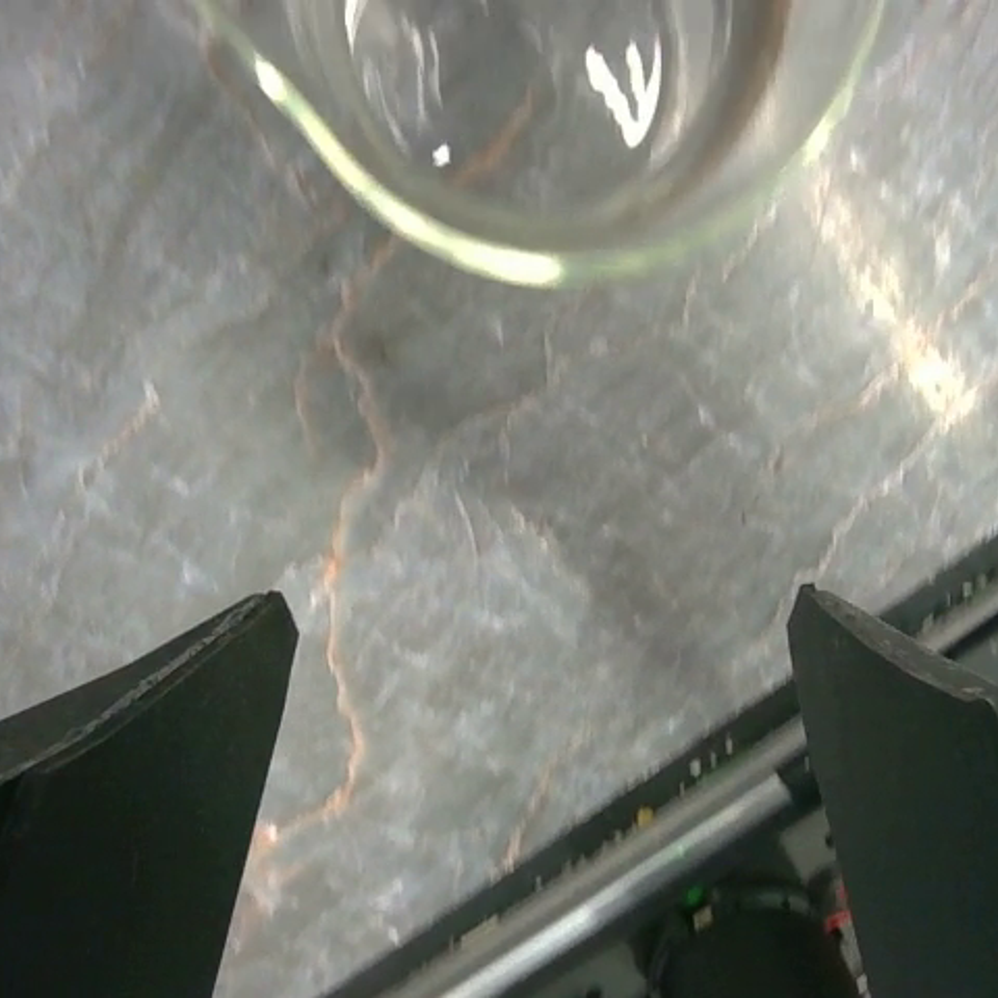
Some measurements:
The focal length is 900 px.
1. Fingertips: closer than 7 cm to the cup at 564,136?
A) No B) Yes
A
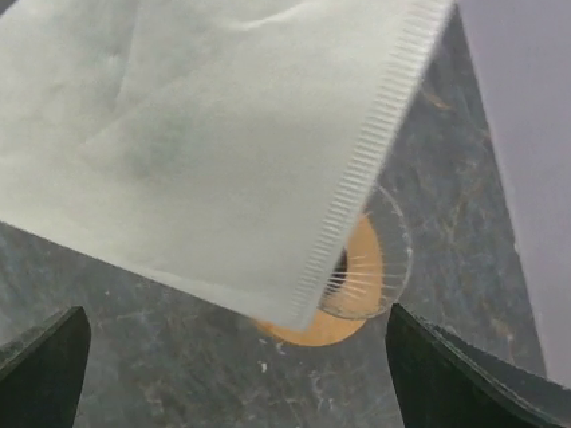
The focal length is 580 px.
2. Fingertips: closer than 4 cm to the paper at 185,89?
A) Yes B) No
B
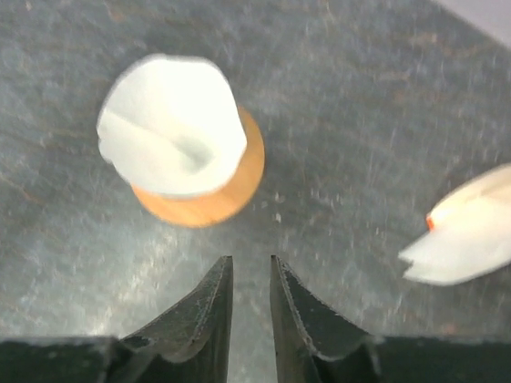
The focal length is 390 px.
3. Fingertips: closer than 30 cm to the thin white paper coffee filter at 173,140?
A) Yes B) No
A
